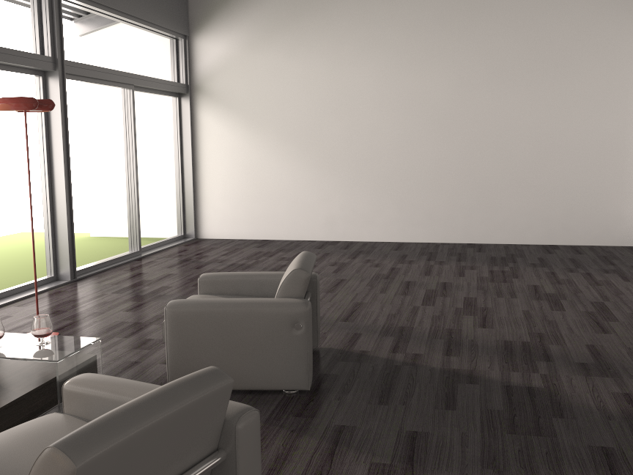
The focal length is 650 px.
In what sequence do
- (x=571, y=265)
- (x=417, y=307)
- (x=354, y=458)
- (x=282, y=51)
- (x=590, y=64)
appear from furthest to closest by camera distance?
(x=282, y=51), (x=590, y=64), (x=571, y=265), (x=417, y=307), (x=354, y=458)

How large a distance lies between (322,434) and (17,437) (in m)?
1.45

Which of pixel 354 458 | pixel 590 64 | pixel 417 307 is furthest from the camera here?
pixel 590 64

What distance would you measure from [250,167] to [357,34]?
252 centimetres

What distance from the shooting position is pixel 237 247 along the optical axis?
9182mm

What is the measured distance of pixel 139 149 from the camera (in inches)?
400

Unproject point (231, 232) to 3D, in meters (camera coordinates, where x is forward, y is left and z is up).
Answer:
(10.01, 1.31, 0.08)

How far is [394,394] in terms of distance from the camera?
374 centimetres

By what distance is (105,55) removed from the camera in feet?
33.1

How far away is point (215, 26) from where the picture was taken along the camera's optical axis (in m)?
9.60

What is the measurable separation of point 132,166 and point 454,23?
15.6 ft

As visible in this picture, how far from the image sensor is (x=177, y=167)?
32.5 feet

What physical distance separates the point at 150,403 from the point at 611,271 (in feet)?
20.9

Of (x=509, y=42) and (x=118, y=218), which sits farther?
(x=118, y=218)

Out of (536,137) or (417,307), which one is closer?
(417,307)

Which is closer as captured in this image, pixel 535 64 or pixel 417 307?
pixel 417 307

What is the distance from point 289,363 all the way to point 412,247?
214 inches

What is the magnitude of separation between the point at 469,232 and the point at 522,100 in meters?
1.95

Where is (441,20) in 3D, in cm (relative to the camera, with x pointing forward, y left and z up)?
(883, -173, 299)

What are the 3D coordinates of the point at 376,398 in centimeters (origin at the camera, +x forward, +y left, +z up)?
(368, -34, -90)

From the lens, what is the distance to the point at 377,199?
9.39 m

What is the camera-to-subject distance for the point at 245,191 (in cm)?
986

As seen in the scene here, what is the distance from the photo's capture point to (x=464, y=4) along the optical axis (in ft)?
28.7
